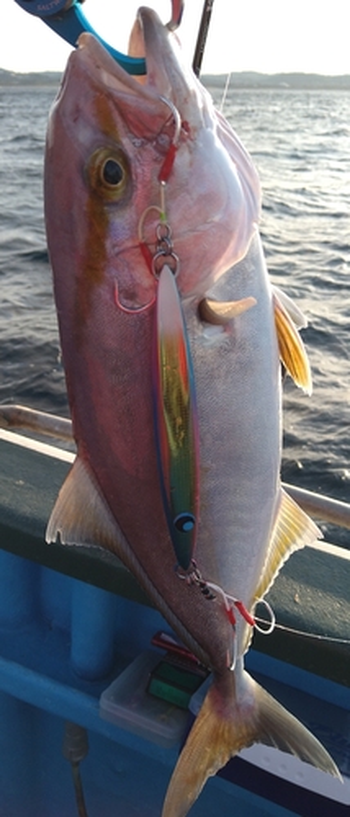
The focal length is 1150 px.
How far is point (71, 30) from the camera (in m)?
0.619
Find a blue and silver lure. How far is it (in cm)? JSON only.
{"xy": [177, 420], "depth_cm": 60.1}
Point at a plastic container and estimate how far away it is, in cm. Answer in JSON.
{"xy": [143, 705], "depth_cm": 93.5}
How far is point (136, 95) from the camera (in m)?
0.624
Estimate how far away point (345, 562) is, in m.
0.930
